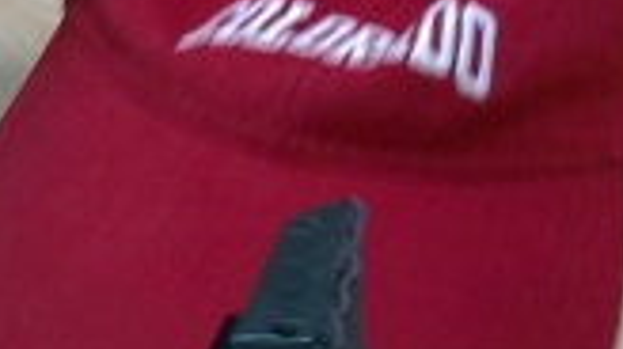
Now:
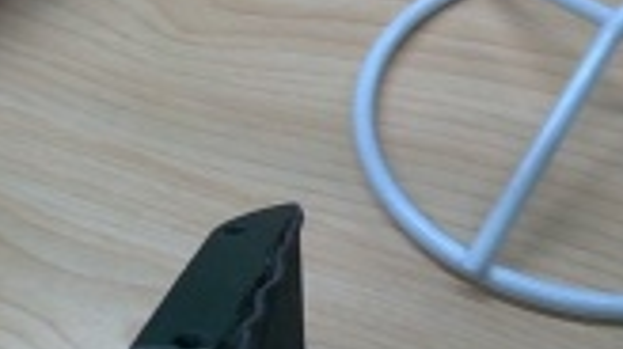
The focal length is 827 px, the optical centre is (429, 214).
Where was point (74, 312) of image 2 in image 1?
out of view
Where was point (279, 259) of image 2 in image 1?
on the gripper
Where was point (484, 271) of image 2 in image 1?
out of view
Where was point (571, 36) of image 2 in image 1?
out of view
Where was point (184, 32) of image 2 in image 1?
out of view
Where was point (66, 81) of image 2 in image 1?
out of view
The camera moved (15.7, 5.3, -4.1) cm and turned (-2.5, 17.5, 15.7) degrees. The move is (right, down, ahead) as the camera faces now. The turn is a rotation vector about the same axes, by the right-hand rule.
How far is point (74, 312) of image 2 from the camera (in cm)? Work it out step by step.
In image 1: out of view, so can't triangulate
Depth by eye: about 18.4 cm
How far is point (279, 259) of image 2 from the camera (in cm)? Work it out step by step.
In image 1: it moves with the camera, so can't triangulate
Depth by eye: about 9.2 cm
